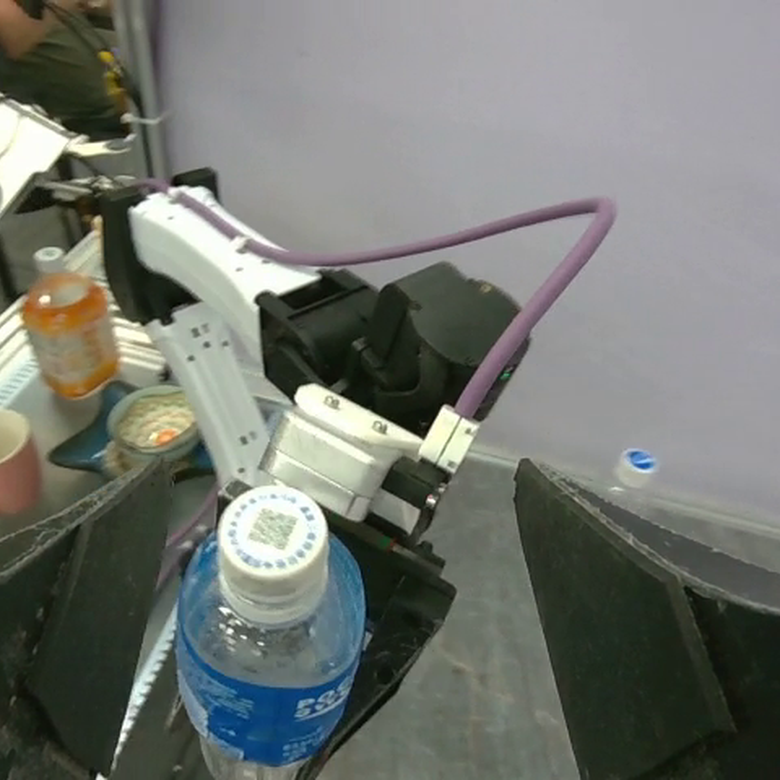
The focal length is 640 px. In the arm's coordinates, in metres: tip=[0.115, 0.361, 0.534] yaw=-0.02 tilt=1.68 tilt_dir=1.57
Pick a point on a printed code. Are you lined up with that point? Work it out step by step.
Printed code: pixel (273, 527)
Spot straight below the gripper: (329, 563)
Offset right in the image: about -0.015 m
Offset up in the image: about 0.006 m
Image right, in the arm's axes = (cos(yaw), sin(yaw)) = (cos(-0.02), sin(-0.02)) = (1.000, -0.020)
Image up, in the arm's axes = (-sin(yaw), cos(yaw)) = (0.020, 1.000)
Move = offset right * image right + offset up * image up = -0.015 * (1.000, -0.020) + 0.006 * (0.020, 1.000) = (-0.015, 0.006) m
Goal = tip + move = (0.115, 0.361) + (-0.015, 0.006) = (0.100, 0.367) m
Length of the move = sqrt((-0.015)^2 + 0.006^2) = 0.016 m
Lined up (within 0.02 m)? 0.016 < 0.02, so yes
